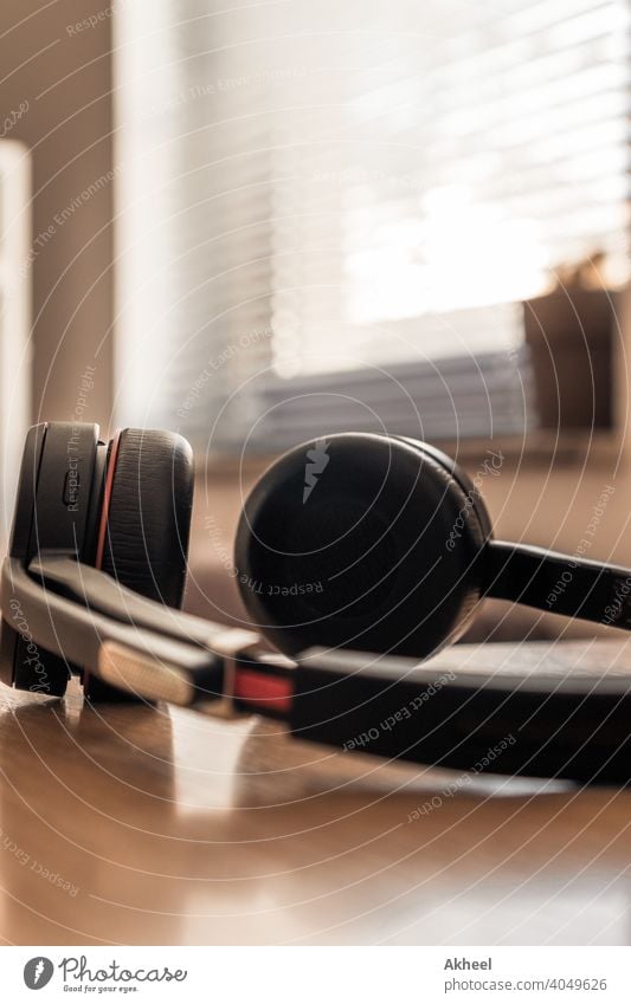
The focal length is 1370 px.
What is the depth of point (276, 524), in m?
0.333
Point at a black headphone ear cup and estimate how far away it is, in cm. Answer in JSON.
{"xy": [147, 520], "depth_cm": 34.3}
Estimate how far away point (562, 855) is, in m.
0.279
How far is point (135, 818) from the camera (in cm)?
29.1
